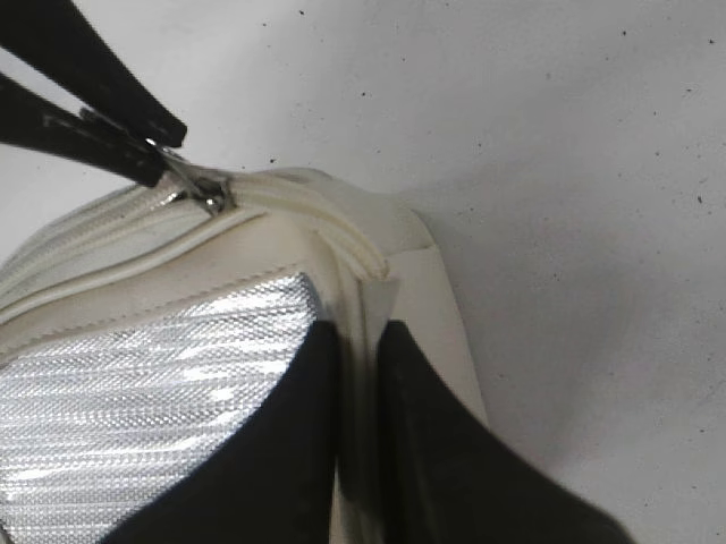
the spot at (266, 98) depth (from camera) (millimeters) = 259
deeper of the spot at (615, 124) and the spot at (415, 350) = spot at (615, 124)
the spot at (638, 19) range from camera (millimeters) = 213
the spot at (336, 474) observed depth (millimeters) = 104
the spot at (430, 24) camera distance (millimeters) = 235
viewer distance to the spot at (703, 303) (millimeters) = 212
